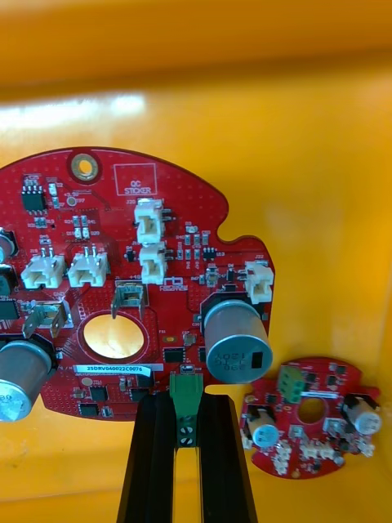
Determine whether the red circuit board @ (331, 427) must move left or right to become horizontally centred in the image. left
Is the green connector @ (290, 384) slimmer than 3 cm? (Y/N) Y
